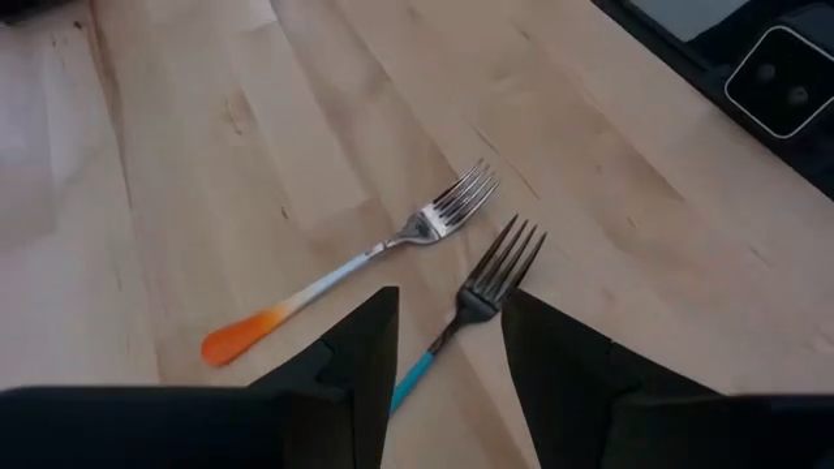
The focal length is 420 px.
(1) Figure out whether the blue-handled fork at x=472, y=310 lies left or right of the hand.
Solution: right
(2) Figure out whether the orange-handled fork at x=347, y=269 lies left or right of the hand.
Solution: left
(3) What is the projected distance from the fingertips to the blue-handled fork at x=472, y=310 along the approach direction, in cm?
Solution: ~8.1 cm
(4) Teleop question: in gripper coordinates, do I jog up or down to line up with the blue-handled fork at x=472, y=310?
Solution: down
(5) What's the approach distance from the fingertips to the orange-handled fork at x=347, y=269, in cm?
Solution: ~10.2 cm
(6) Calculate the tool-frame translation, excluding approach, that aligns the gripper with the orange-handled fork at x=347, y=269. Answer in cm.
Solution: 4.8 cm left / 3.3 cm down
